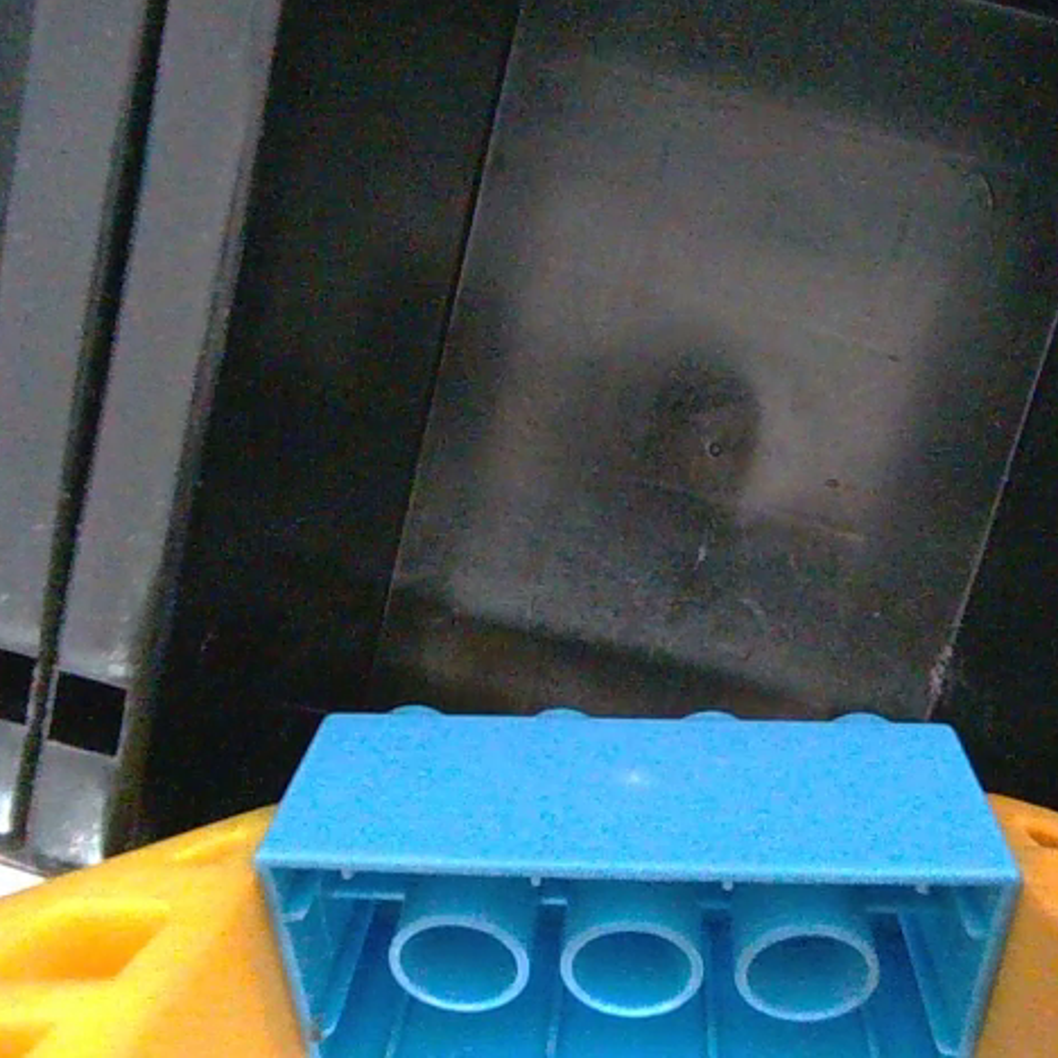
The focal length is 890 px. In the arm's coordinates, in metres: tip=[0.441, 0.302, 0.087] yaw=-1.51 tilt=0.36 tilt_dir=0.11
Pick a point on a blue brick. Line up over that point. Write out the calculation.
Blue brick: pixel (638, 821)
Going straight down, the gripper lands at: (629, 853)
Error right in the image ≈ 0.002 m
Error up in the image ≈ 0.011 m
Image right, in the arm's axes = (cos(yaw), sin(yaw)) = (cos(-1.51), sin(-1.51)) = (0.061, -0.998)
Image up, in the arm's axes = (-sin(yaw), cos(yaw)) = (0.998, 0.061)
Move = error right × image right + error up × image up = 0.002 × (0.061, -0.998) + 0.011 × (0.998, 0.061) = (0.011, -0.001) m
Target = tip + move = (0.441, 0.302) + (0.011, -0.001) = (0.452, 0.301) m
Distance to move = √(0.011² + (-0.001)²) = 0.011 m
Lined up to begin with (within 0.02 m)? 0.011 < 0.02, so yes
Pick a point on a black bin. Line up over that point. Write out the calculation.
Black bin: pixel (738, 383)
Going straight down, the gripper lands at: (629, 853)
Error right in the image ≈ 0.018 m
Error up in the image ≈ 0.052 m
Image right, in the arm's axes = (cos(yaw), sin(yaw)) = (cos(-1.51), sin(-1.51)) = (0.061, -0.998)
Image up, in the arm's axes = (-sin(yaw), cos(yaw)) = (0.998, 0.061)
Move = error right × image right + error up × image up = 0.018 × (0.061, -0.998) + 0.052 × (0.998, 0.061) = (0.053, -0.015) m
Target = tip + move = (0.441, 0.302) + (0.053, -0.015) = (0.494, 0.287) m
Distance to move = √(0.053² + (-0.015)²) = 0.055 m
Lined up to begin with (within 0.02 m)? 0.055 ≥ 0.02, so no
